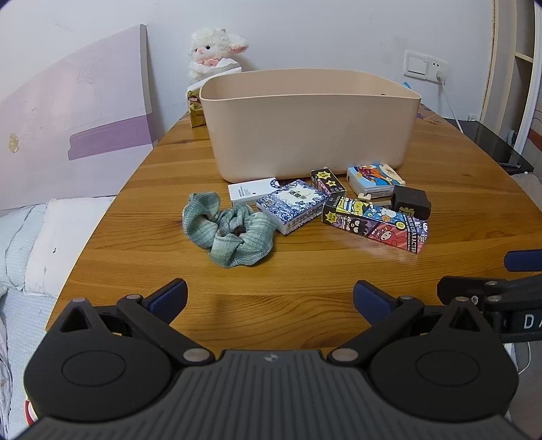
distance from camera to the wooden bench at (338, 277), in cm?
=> I'd estimate 21.8 centimeters.
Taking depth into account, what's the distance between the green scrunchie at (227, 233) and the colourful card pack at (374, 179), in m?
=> Around 0.188 meters.
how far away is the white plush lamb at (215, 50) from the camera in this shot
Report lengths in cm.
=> That's 52.3 centimeters.
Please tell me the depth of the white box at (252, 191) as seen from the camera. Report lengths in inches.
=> Approximately 11.6 inches.
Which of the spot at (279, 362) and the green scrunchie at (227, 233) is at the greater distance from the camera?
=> the green scrunchie at (227, 233)
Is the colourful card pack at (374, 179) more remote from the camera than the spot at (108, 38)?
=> no
